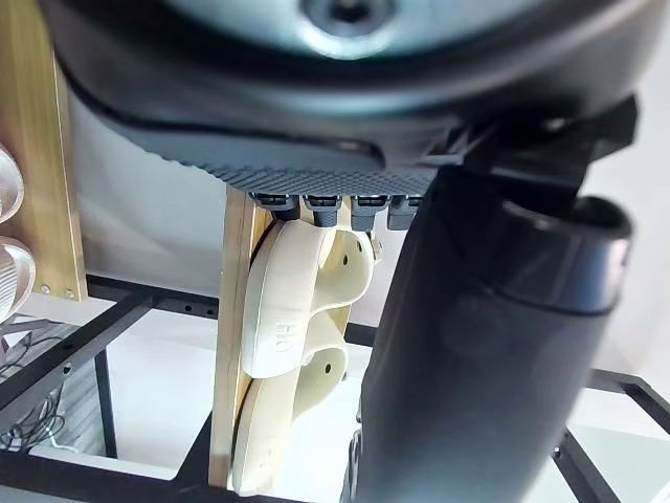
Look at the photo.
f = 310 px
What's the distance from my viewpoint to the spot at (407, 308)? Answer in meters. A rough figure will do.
0.06 meters
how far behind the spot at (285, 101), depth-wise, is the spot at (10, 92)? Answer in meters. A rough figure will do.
0.26 meters
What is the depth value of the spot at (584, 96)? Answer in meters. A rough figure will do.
0.04 meters
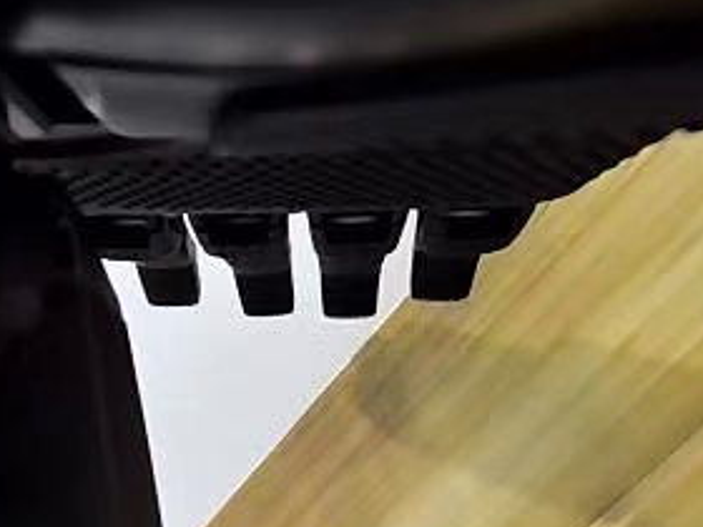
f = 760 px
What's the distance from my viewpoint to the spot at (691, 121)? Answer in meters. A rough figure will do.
0.06 meters
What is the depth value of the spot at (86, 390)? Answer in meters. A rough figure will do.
0.06 meters
